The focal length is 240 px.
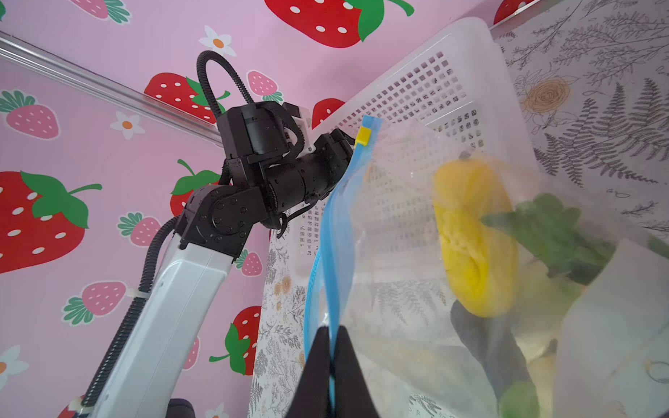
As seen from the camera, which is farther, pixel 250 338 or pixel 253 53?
pixel 250 338

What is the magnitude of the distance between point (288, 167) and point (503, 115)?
0.758 ft

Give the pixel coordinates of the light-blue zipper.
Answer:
(336, 231)

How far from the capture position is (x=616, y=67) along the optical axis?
249mm

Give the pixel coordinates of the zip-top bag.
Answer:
(402, 253)

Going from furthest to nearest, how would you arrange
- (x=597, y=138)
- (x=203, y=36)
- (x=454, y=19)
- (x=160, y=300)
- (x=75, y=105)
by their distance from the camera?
(x=75, y=105) → (x=203, y=36) → (x=454, y=19) → (x=597, y=138) → (x=160, y=300)

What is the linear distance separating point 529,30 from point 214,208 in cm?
44.1

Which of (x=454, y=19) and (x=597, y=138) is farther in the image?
(x=454, y=19)

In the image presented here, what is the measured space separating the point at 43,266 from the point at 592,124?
0.864 meters

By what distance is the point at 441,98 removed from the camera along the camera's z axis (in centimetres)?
35.4

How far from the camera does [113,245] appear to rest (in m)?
0.529

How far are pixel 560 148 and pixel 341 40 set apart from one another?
352 millimetres

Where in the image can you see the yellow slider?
(364,135)

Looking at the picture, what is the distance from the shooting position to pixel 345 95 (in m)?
0.538

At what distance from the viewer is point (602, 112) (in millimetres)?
250

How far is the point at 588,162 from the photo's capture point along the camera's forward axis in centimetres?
25.1

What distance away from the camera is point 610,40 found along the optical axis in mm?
257

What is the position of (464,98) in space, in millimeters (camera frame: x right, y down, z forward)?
(185, -148, 346)

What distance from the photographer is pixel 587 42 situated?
0.271 meters

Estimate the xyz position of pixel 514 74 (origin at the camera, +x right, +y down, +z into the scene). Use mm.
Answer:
(237, -167, 320)
